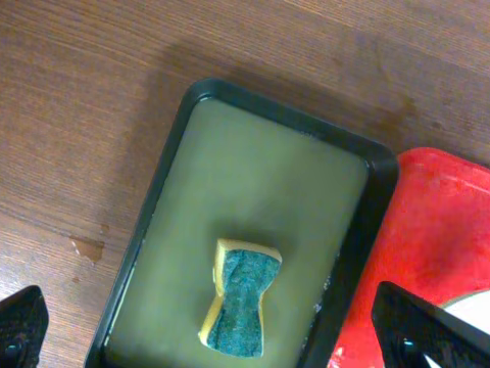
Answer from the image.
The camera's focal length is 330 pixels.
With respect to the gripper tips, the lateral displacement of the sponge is 3.0 cm right.
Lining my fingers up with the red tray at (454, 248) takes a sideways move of 23.5 cm right.
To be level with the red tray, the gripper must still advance 18.8 cm.
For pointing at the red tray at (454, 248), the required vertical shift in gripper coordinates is down.
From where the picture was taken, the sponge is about 27.7 cm away.
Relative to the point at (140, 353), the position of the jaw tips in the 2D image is higher.
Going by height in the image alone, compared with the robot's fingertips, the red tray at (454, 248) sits higher.
